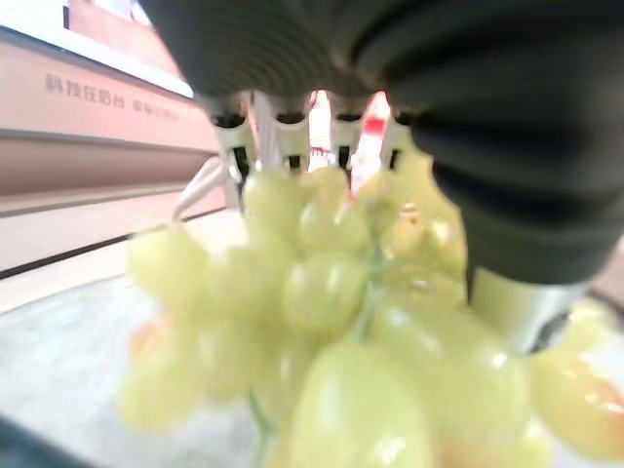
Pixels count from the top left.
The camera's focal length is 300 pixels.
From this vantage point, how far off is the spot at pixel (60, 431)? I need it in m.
0.179
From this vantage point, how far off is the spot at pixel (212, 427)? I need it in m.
0.199
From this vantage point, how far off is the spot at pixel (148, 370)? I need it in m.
0.106
